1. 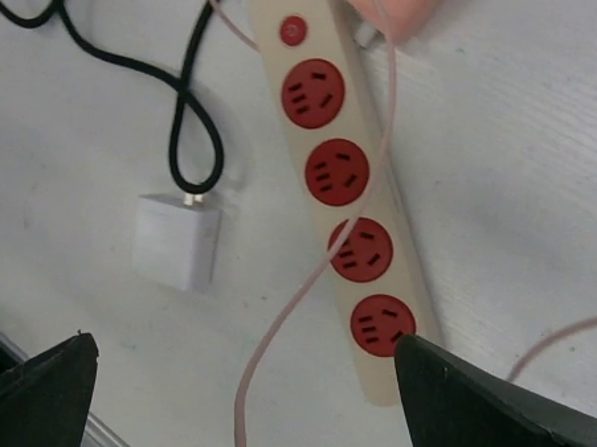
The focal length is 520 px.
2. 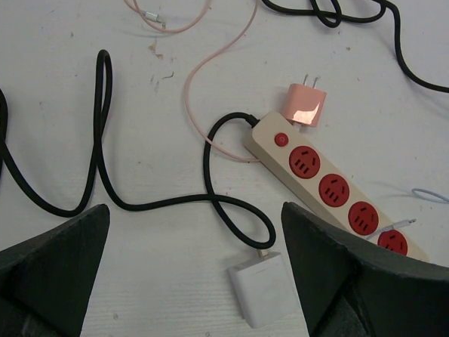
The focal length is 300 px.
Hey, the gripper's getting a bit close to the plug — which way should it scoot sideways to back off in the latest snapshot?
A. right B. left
B.
